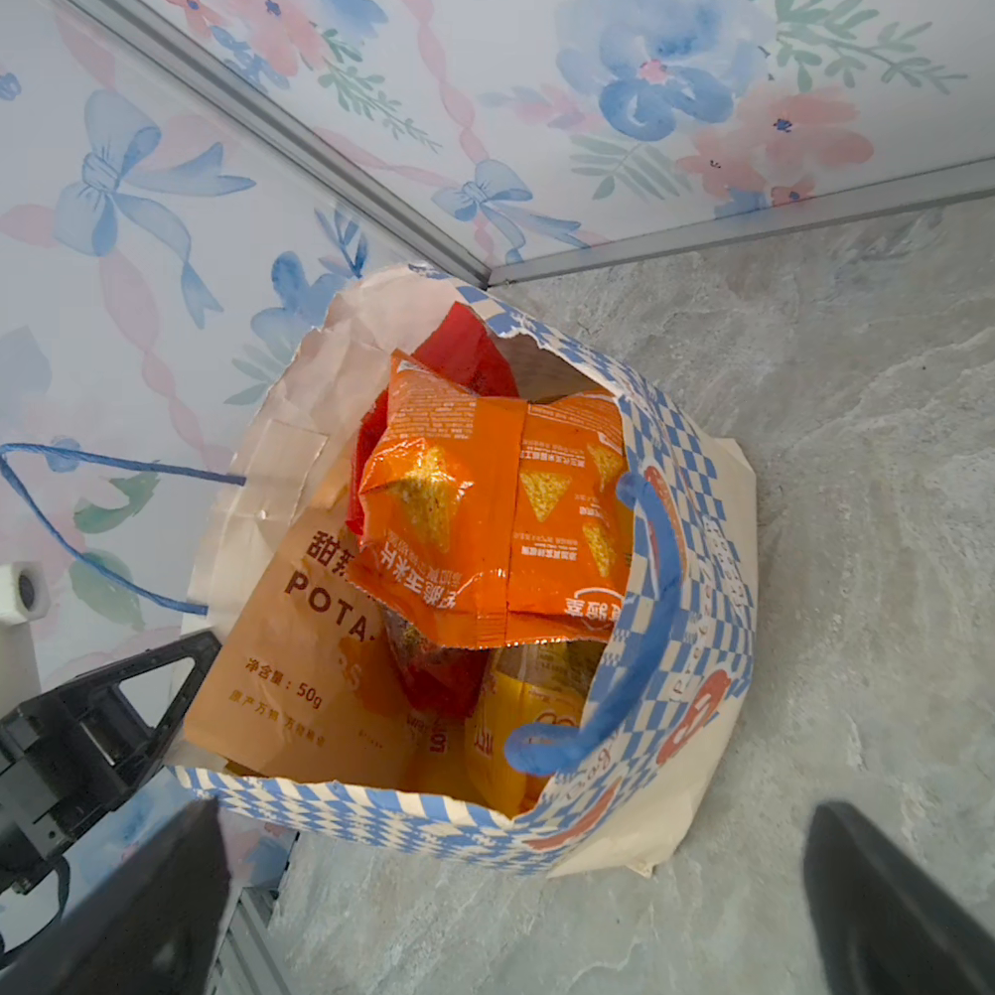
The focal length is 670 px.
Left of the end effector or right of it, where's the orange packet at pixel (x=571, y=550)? right
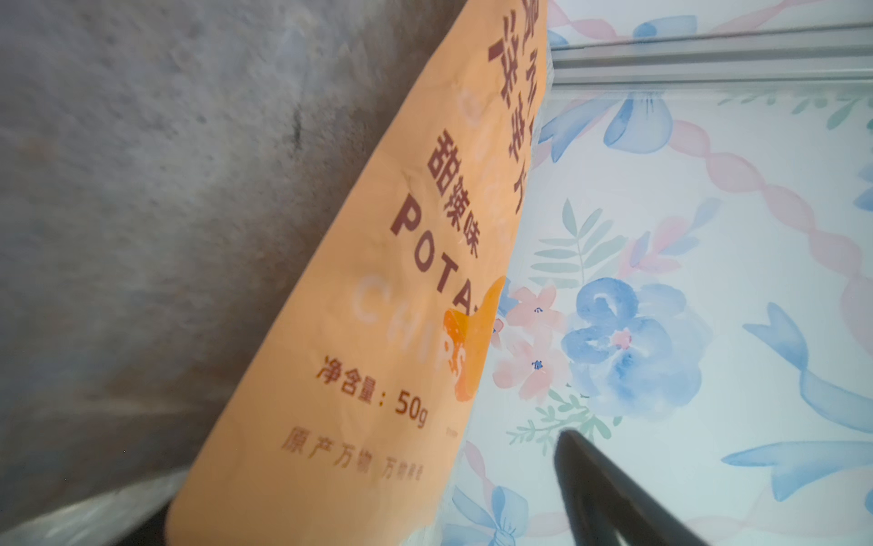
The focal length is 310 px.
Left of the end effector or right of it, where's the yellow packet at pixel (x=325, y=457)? left
